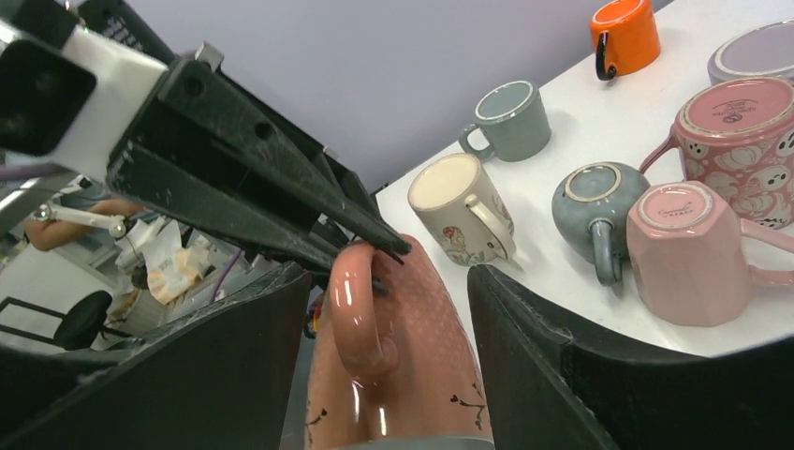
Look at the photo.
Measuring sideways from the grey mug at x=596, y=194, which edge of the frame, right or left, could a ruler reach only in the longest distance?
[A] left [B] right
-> A
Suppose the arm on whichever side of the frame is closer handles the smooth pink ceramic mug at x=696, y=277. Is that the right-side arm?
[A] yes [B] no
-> A
